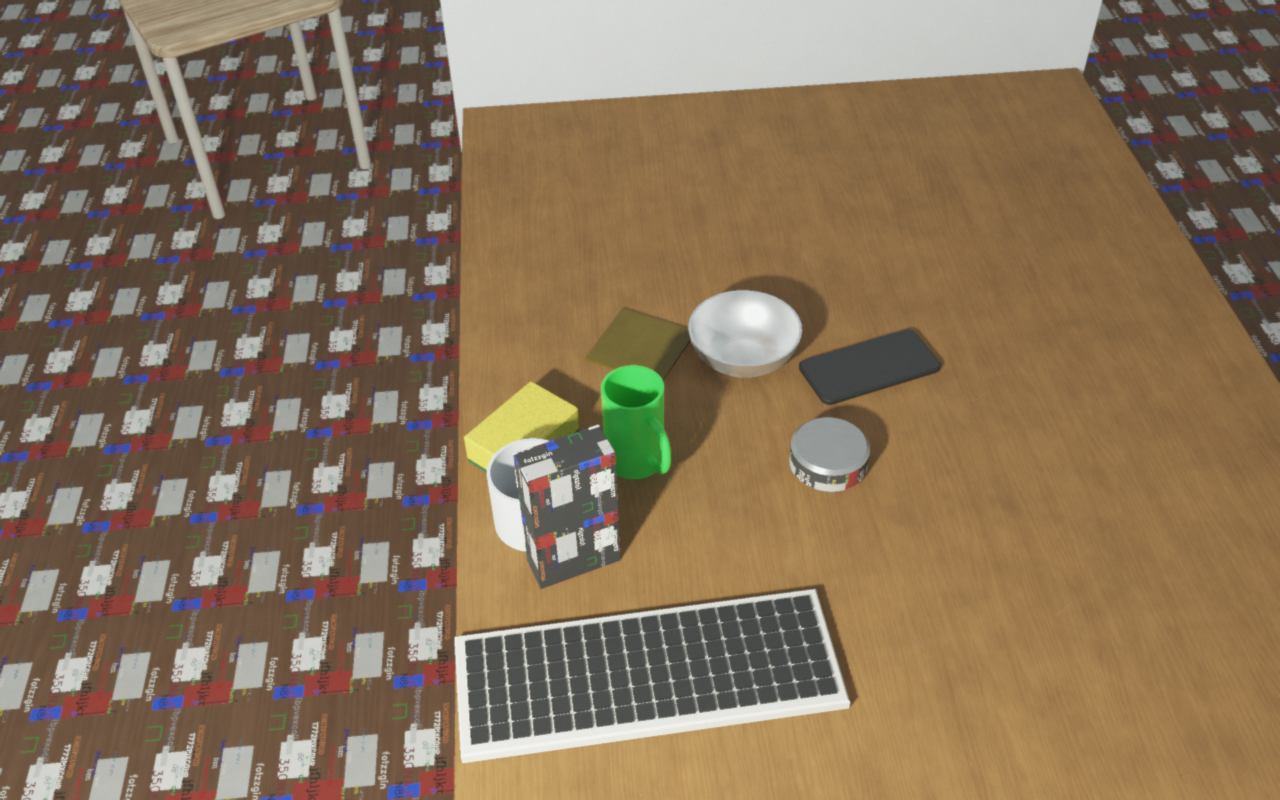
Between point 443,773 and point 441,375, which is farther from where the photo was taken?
point 441,375

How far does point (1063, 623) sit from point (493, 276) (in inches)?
31.91

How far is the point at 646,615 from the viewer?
48.69 inches

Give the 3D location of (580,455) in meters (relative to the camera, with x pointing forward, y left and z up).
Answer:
(1.182, 0.056, -0.052)

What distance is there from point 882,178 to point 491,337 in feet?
1.996

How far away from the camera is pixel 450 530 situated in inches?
92.90

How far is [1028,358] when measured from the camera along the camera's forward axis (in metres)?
1.502

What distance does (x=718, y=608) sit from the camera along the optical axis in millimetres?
1237

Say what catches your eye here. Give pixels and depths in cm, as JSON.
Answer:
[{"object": "mug", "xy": [636, 425], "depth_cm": 132.0}, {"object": "can", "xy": [829, 454], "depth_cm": 135.3}]

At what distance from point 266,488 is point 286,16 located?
3.592 ft

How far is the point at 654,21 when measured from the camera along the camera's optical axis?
183.7cm

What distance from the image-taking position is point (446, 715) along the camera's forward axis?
208.5 centimetres

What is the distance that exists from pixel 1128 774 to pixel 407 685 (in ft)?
4.285

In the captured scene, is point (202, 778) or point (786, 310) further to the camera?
point (202, 778)

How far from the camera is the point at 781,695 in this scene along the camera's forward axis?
1.168 metres

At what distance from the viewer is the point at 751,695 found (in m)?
1.168

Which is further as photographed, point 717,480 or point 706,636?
point 717,480

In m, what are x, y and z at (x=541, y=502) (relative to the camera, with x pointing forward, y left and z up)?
(1.187, 0.092, -0.096)
